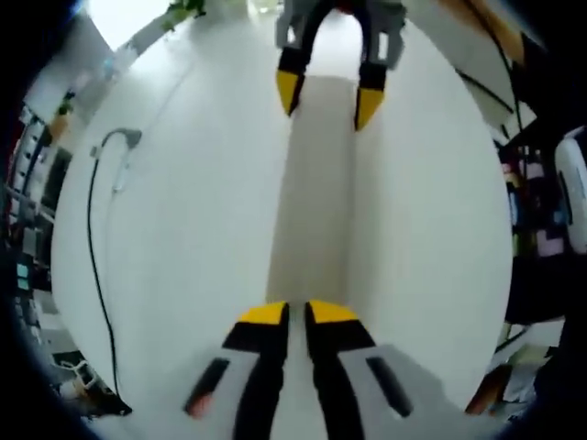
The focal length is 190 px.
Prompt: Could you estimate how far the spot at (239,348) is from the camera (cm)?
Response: 6.1 cm

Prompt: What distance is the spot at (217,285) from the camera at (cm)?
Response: 15.5 cm

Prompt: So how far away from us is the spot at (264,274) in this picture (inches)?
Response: 6.1 in

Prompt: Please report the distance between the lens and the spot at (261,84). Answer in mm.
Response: 212 mm

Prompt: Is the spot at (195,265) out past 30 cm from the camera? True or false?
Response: false

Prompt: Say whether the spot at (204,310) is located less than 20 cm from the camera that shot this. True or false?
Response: true

